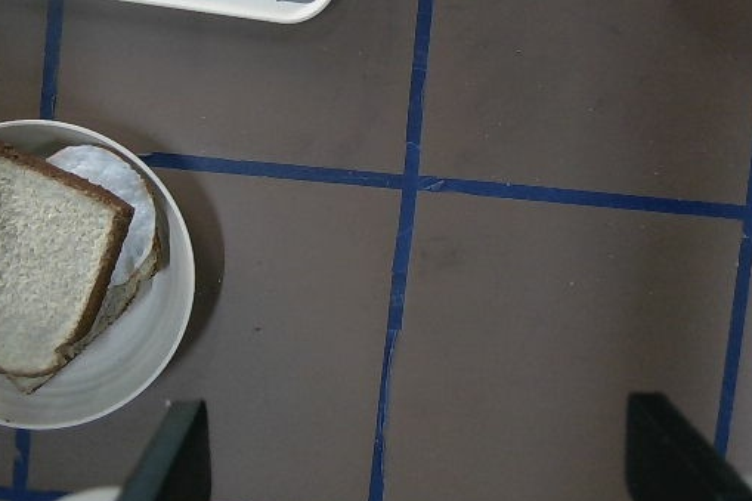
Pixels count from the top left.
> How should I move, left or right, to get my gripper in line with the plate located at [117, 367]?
Left.
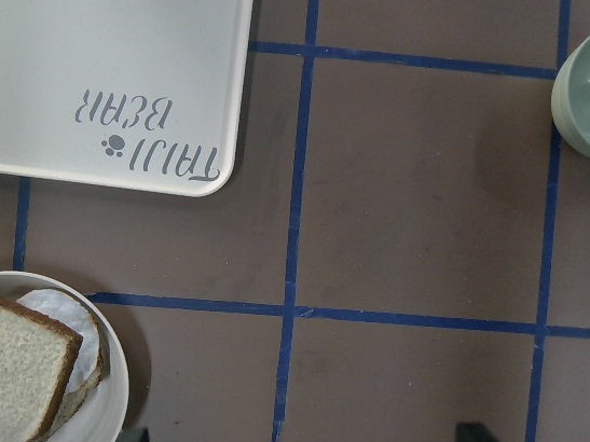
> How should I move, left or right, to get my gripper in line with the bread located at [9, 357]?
Left.
